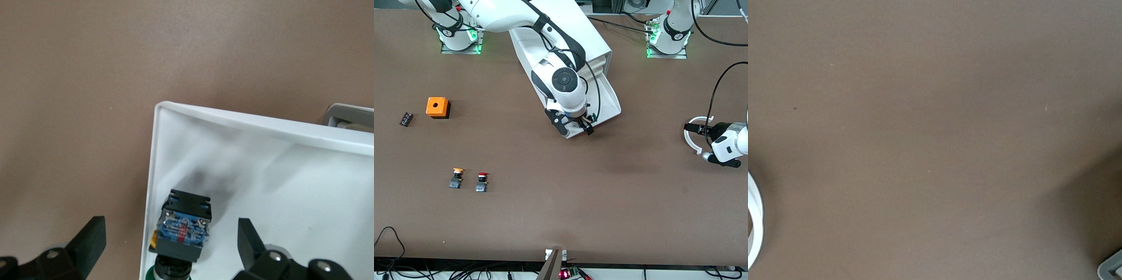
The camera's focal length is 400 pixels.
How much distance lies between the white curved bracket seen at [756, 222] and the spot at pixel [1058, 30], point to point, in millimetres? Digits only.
280

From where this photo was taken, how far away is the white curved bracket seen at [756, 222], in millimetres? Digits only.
292

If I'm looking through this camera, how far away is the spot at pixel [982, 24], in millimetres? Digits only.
311

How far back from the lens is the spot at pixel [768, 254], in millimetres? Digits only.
331

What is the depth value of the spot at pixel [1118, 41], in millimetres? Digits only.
364

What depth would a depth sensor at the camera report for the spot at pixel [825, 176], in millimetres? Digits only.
318

